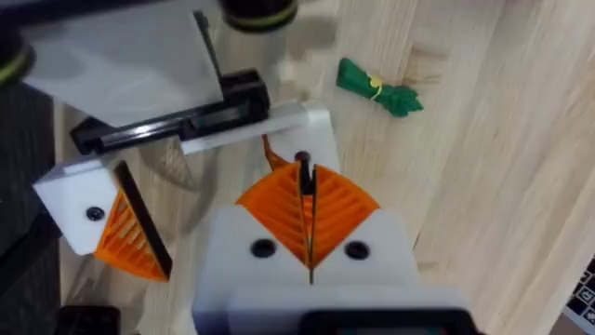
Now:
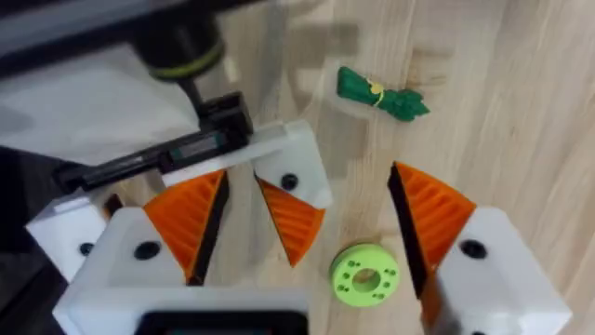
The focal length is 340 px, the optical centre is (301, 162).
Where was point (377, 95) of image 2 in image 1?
[376, 89]
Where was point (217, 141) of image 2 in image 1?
[239, 112]
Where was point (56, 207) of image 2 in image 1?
[66, 169]
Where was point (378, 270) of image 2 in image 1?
hidden
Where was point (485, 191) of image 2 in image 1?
[466, 189]
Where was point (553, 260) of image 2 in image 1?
[521, 258]
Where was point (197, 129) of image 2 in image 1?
[221, 99]
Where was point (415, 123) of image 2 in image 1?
[407, 119]
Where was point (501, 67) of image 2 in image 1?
[491, 72]
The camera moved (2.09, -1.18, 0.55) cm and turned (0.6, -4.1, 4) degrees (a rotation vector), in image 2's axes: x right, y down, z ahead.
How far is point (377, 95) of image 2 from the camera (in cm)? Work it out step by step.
Same point in image 1: (376, 89)
Lens distortion: small
Corrected for the turn = (376, 89) rotated by (-0.6, 4.1, -4) degrees = (396, 85)
Shift in x = 396 - 377 = 19 px
Pixels from centre = 396 - 301 = 95 px
Depth = (focal length * move right - pixels from centre * move ahead) / shift = (340 * 2.09 - 95 * 0.55) / 19 = (710.6 - 52.25) / 19 = 658.35 / 19 = 34.6 cm
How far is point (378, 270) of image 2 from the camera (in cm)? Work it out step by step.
Same point in image 1: hidden, so can't triangulate
Depth by eye ≈ 43.1 cm
